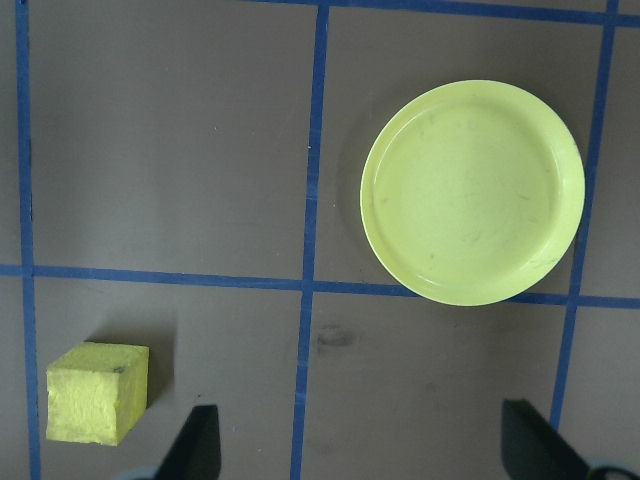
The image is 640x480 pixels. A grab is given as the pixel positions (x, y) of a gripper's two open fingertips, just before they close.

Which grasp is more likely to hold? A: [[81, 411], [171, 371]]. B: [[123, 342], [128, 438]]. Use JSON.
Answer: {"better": "B", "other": "finger_hits_object"}

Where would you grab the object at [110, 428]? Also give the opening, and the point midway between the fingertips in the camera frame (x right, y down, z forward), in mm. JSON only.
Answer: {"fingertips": [[52, 359], [148, 409]], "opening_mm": 90, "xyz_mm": [-188, 123, 390]}

